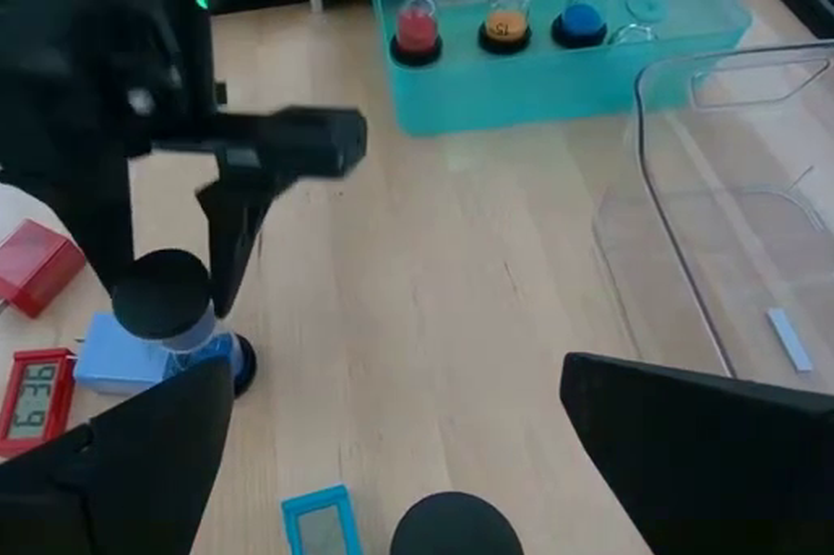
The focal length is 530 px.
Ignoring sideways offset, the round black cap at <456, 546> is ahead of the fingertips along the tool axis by 0.045 m.
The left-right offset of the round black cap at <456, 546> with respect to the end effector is 0.025 m right.
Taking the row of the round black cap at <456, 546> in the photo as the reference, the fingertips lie above it.
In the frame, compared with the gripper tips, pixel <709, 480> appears lower.
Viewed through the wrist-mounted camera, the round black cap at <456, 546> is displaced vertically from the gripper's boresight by 0.093 m down.
